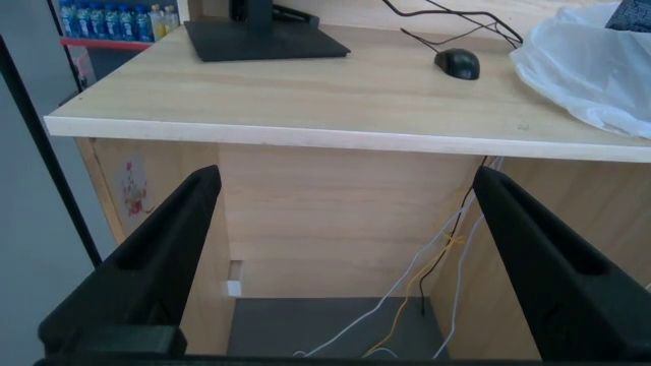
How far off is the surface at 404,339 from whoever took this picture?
about 118.4 centimetres
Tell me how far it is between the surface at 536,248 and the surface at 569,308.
about 1.8 centimetres
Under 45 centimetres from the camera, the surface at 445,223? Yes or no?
no
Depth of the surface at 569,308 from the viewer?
about 8.1 centimetres
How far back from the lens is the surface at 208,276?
about 82.8 centimetres
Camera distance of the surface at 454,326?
about 113.2 centimetres
